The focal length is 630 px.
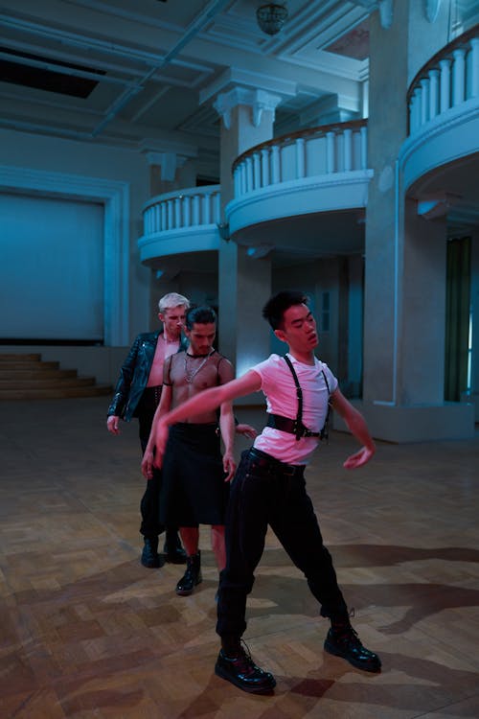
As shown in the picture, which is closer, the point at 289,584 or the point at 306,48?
the point at 289,584

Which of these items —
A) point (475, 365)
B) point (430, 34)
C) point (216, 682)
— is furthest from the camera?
point (475, 365)

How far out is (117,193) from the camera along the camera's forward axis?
57.2 feet

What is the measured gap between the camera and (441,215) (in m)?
8.66

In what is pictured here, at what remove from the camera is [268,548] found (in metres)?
4.14

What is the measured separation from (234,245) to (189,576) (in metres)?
10.2

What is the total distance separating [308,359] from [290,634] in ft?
4.33

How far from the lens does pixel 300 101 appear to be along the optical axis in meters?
14.1

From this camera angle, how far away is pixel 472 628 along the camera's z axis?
9.70 ft

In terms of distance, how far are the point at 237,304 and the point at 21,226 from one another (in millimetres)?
7814

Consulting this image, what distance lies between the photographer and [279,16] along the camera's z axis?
411 inches

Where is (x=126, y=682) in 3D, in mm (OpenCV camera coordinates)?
(-434, 1243, 2445)

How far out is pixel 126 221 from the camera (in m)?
17.5

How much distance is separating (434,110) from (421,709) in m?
6.82

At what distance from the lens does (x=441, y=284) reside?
29.5 ft

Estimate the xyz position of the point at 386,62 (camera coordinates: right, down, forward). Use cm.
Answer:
(205, -413, 884)

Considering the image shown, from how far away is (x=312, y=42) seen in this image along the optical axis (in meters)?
12.1

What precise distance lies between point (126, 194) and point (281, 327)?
52.5 feet

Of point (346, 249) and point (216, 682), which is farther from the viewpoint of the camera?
point (346, 249)

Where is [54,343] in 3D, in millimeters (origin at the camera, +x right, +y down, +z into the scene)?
(-5269, -449, 18031)

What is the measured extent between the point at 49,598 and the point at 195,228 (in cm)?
1114

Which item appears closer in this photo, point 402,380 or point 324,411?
point 324,411

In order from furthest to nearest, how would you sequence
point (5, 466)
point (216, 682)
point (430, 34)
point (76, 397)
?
1. point (76, 397)
2. point (430, 34)
3. point (5, 466)
4. point (216, 682)
